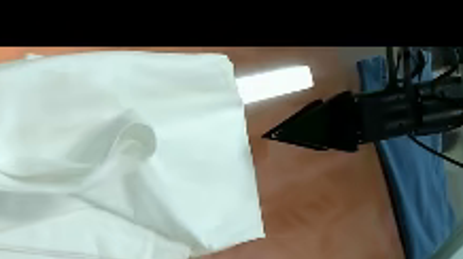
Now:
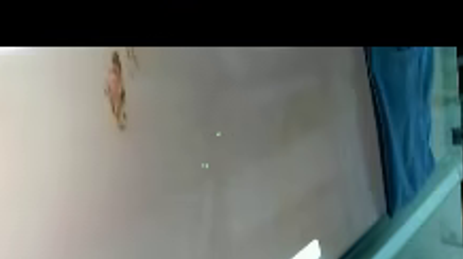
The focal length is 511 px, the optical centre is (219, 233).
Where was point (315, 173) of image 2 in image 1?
[323, 227]
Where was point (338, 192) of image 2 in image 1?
[351, 245]
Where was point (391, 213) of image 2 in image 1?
out of view
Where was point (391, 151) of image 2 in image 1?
[403, 206]
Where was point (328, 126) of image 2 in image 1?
[333, 184]
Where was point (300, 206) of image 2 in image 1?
out of view
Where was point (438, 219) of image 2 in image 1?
out of view
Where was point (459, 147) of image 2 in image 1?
out of view
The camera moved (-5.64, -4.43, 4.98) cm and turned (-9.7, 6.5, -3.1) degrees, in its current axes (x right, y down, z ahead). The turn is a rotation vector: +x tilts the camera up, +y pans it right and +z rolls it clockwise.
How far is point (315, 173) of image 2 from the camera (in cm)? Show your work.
In image 1: (323, 227)
Lens distortion: small
Without the rotation = (323, 227) rotated by (9.7, -6.5, 3.1) degrees = (267, 144)
Parallax in x = 267 - 315 = -48 px
Pixels from centre = 267 - 219 = 48 px
Depth = (focal length × move right - pixels from centre × move ahead) / parallax = (511 × (-5.64) - 48 × 4.98) / (-48) = (-2882.04 - 239.04) / (-48) = -3121.08 / (-48) = 65.0 cm
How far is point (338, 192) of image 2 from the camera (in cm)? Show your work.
In image 1: (351, 245)
Lens distortion: small
Without the rotation = (351, 245) rotated by (9.7, -6.5, 3.1) degrees = (293, 164)
Parallax in x = 293 - 338 = -45 px
Pixels from centre = 293 - 219 = 74 px
Depth = (focal length × move right - pixels from centre × move ahead) / parallax = (511 × (-5.64) - 74 × 4.98) / (-45) = (-2882.04 - 368.52) / (-45) = -3250.56 / (-45) = 72.2 cm
